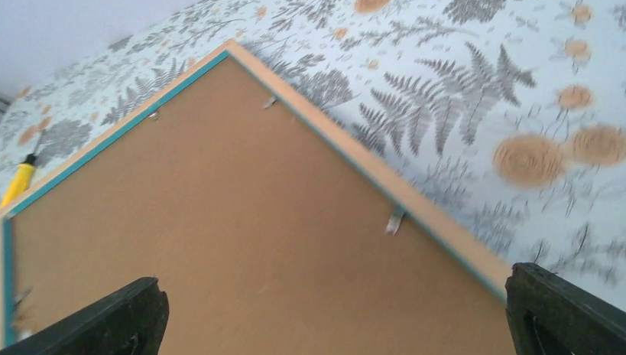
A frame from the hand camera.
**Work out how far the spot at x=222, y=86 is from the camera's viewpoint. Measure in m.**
0.376

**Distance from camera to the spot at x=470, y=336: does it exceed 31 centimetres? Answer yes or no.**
No

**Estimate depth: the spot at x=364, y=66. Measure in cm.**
31.5

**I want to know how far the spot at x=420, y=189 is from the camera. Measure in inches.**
9.5

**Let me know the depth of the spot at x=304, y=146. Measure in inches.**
11.4

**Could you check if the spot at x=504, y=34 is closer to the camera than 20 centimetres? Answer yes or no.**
No

